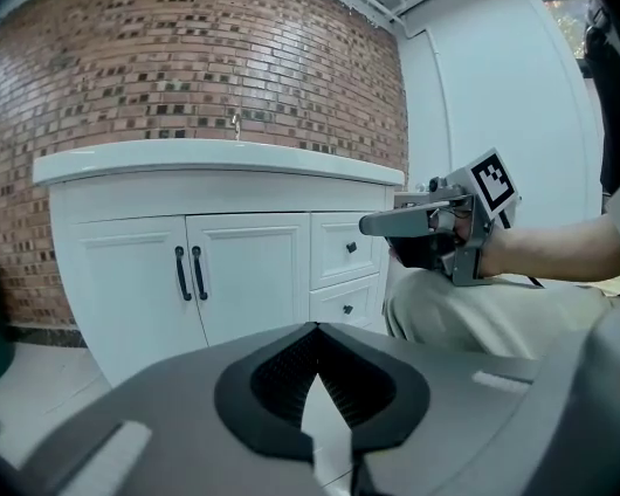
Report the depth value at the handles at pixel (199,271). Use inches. 13.7
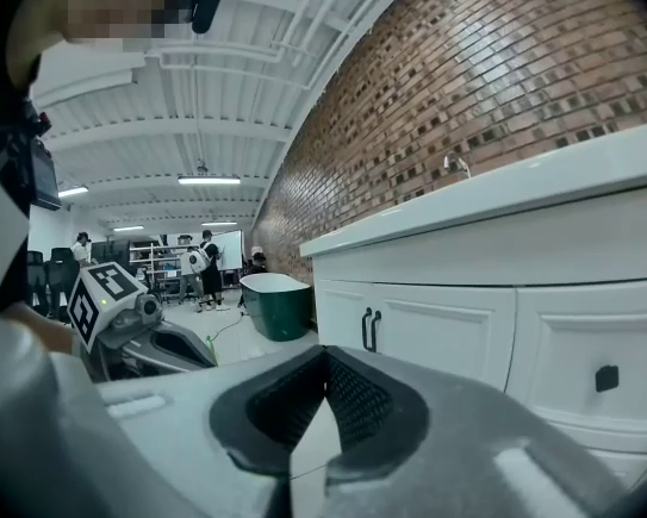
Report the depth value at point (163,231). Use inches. 171.8
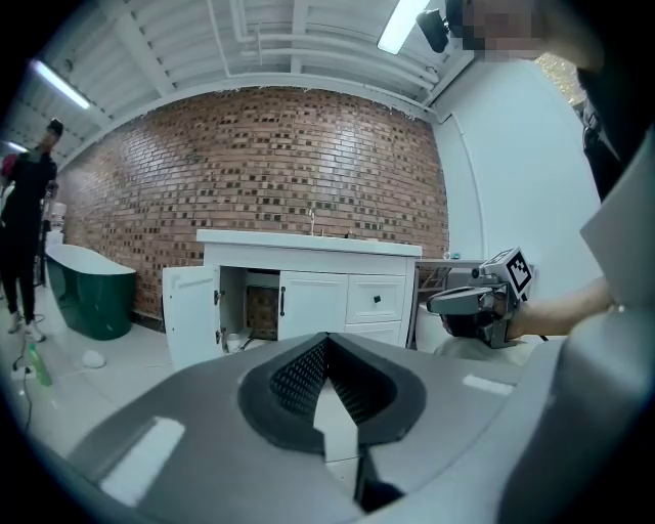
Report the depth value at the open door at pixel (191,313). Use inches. 15.9
